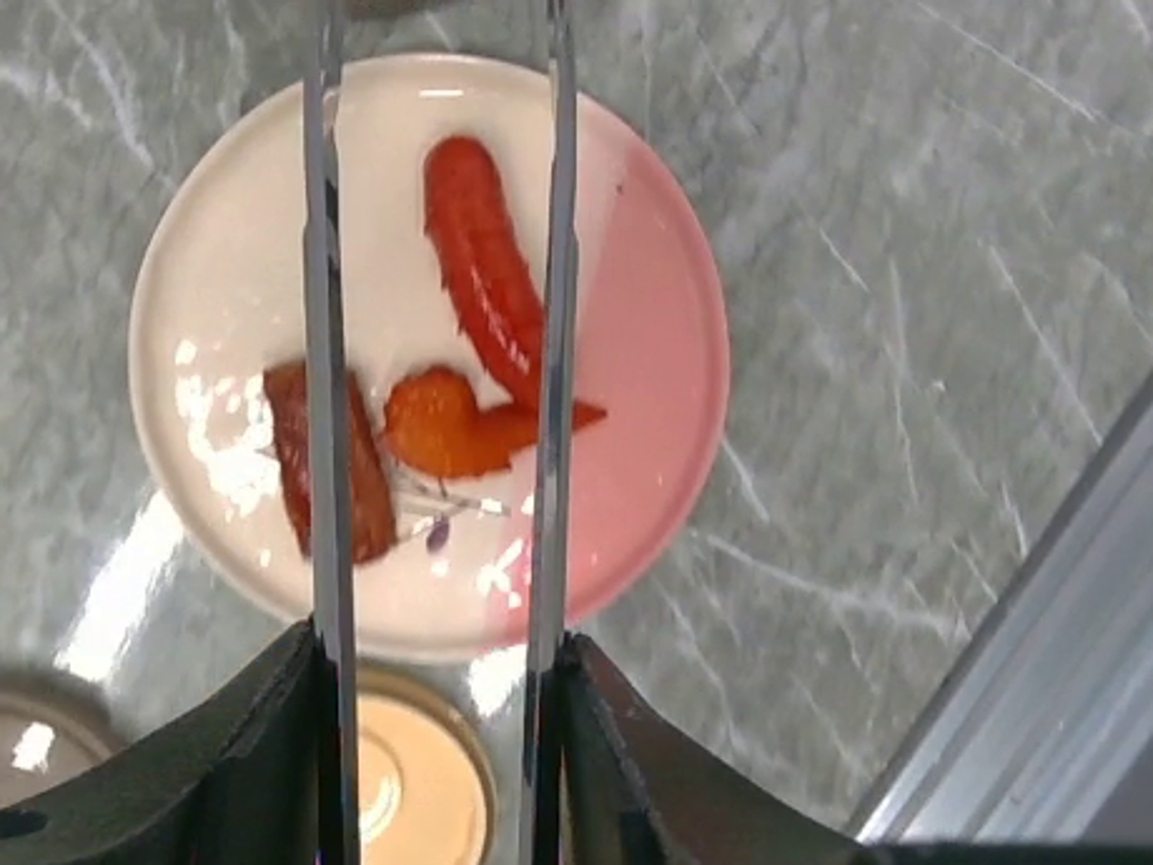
I'd like to know the width of the long red sausage at (x=487, y=287).
Options: 6.0 cm | 2.8 cm | 13.1 cm
Answer: 2.8 cm
What does the long red sausage at (x=487, y=287) measure lengthwise?
Options: 9.0 cm | 5.4 cm | 3.2 cm
Answer: 9.0 cm
The long red sausage at (x=487, y=287) or the tan lid at (x=427, y=808), which one's closer?
Options: the long red sausage | the tan lid
Answer: the long red sausage
How far back from the lens is the pink-and-cream plate at (x=216, y=319)?
Options: 19.1 cm | 33.9 cm
Answer: 33.9 cm
